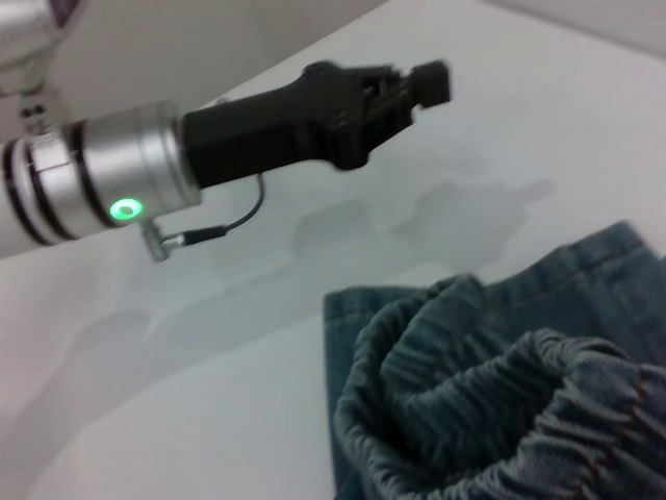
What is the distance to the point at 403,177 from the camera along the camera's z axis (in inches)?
18.40

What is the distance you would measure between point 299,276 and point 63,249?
0.825 feet

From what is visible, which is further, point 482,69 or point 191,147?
point 482,69

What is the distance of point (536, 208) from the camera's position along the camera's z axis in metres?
0.397

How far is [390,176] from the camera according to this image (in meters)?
0.474

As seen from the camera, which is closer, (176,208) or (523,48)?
(176,208)

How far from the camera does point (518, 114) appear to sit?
0.473 meters

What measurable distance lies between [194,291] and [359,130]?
0.628 ft

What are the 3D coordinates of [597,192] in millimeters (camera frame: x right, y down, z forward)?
(157, -36, 388)

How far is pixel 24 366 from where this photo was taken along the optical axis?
0.456 m

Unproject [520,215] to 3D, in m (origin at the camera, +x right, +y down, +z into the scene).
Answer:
(0.114, -0.023, 0.397)

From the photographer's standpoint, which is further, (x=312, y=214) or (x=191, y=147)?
(x=312, y=214)

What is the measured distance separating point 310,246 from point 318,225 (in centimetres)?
2.1

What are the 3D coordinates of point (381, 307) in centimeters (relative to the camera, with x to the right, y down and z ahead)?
(2.4, 3.3, 36.5)

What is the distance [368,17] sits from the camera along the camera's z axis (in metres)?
0.704

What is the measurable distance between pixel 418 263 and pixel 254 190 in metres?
0.184

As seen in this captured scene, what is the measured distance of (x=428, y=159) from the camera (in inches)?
18.60

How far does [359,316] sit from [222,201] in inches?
8.30

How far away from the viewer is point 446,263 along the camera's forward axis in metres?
0.389

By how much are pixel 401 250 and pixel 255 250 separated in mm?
115

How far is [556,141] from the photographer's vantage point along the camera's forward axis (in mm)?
437
